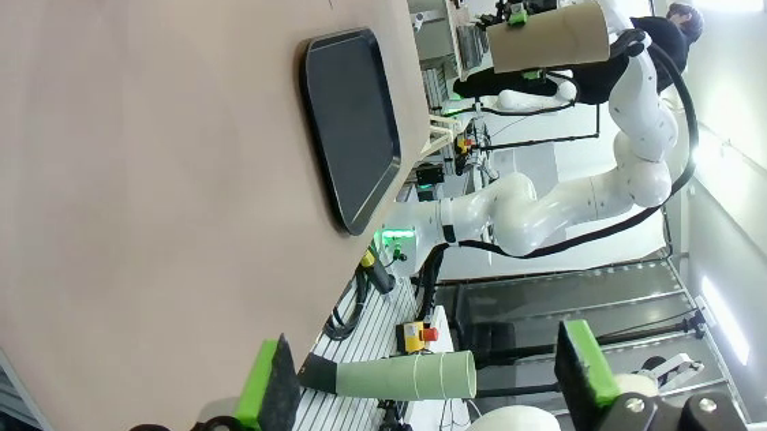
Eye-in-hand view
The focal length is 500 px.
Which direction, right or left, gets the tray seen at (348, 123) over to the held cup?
Right.
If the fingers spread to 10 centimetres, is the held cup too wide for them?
No.
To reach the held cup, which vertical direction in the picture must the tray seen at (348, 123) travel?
Up.
